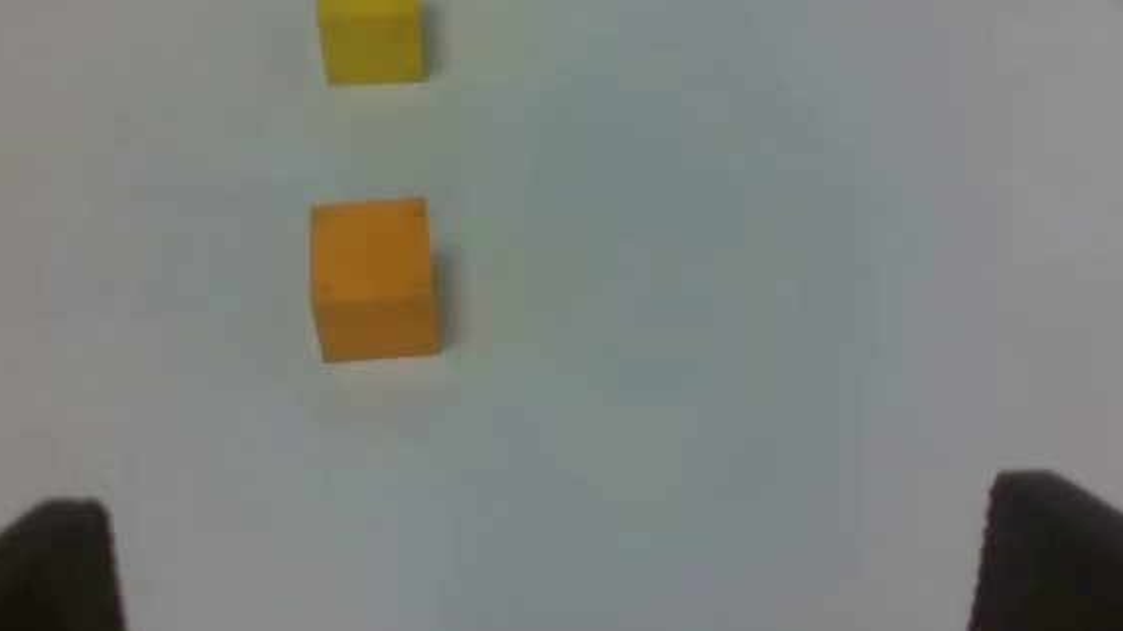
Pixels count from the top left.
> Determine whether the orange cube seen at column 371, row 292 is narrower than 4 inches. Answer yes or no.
yes
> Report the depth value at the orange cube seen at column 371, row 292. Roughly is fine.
Roughly 15 inches.
